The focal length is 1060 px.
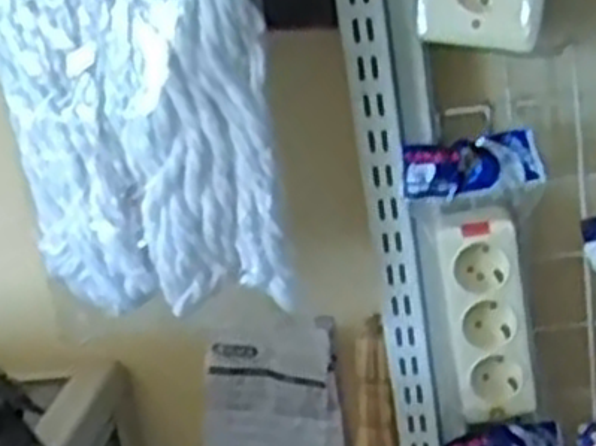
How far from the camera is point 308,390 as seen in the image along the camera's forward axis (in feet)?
2.90

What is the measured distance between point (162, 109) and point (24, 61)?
9.1cm

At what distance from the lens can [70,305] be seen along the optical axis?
30.17 inches

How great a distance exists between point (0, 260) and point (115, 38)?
1.089 feet

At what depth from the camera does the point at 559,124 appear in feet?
2.61

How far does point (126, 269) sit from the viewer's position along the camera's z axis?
2.367 ft

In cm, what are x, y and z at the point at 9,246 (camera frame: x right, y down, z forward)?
(-23.9, 2.2, 93.8)

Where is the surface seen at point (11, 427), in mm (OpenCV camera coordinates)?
(-181, 132, 704)

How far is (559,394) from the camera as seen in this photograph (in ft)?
2.75

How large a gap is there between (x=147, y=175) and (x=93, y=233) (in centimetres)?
5.7

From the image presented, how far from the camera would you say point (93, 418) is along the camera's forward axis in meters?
0.81

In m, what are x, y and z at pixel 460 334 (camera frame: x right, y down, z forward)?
(0.118, 0.081, 0.761)

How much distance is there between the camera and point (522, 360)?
2.538ft

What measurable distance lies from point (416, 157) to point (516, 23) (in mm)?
121

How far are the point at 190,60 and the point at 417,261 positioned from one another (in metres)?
0.22

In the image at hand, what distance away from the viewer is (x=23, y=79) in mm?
705

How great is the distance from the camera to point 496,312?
2.515ft

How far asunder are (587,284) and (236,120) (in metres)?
0.30
